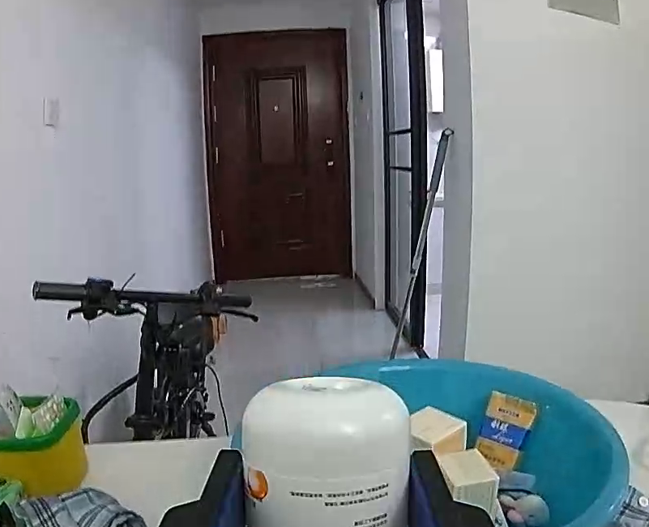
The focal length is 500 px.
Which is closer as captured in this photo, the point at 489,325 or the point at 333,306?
the point at 489,325

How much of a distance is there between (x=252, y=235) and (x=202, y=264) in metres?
0.644

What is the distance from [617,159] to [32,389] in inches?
78.83

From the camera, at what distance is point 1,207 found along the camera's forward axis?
94.6 cm

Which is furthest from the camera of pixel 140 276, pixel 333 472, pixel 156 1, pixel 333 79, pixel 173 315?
pixel 333 79

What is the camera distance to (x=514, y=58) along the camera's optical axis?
150.5cm

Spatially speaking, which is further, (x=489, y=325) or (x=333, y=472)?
(x=489, y=325)

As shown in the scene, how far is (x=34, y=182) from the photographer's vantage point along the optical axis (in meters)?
1.121

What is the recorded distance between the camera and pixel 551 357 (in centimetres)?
175.1

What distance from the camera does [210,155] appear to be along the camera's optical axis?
410.4 centimetres

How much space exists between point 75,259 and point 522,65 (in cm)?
156.7

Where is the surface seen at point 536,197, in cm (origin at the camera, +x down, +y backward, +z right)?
(-24.6, -161.4, 73.2)

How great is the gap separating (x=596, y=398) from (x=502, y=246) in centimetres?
82.1

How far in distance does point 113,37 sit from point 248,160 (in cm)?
246.7

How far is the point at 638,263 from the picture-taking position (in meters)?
1.690

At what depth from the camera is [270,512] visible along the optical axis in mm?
91

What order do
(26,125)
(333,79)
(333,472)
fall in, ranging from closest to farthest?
(333,472)
(26,125)
(333,79)

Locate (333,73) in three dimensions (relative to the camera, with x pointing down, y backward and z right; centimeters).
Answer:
(-163.0, -404.1, 7.4)

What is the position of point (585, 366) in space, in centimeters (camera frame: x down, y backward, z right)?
(38.2, -177.2, 105.0)

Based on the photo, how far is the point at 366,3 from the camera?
3260mm

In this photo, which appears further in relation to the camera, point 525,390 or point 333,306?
point 333,306

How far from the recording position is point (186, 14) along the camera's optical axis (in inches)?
126.04

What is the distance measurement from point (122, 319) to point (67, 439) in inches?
56.83
